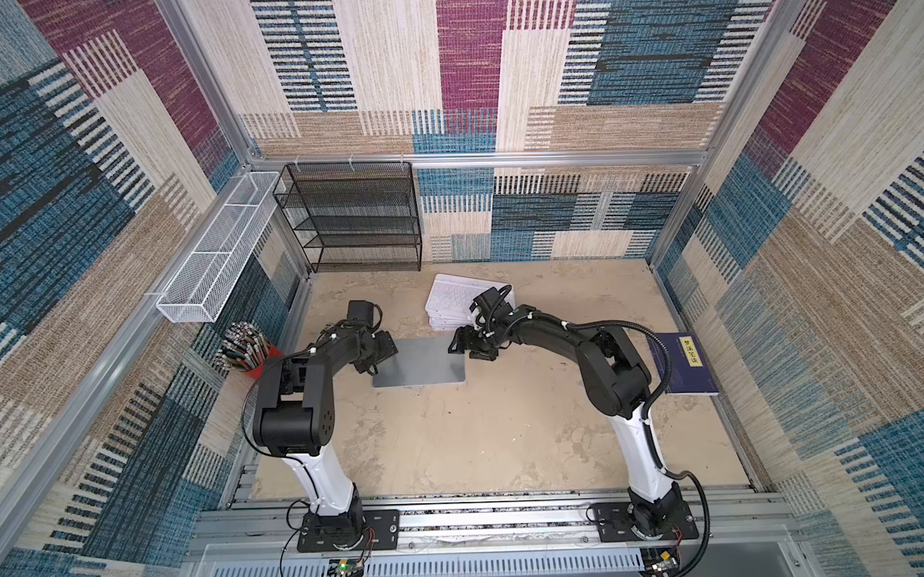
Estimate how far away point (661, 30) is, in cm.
75.2
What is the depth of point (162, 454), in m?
0.69
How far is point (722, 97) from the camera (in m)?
0.87
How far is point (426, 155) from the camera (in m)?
0.96
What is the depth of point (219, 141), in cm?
85.5
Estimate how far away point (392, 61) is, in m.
0.78
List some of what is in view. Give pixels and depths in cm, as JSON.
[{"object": "black wire shelf rack", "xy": [344, 216], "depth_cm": 112.0}, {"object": "white wire mesh basket", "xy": [204, 281], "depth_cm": 73.4}, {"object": "bundle of pens", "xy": [245, 346], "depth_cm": 83.4}]
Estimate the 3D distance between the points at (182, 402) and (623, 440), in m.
0.85
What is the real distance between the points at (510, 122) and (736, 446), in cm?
97.4
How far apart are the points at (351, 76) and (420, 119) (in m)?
0.17
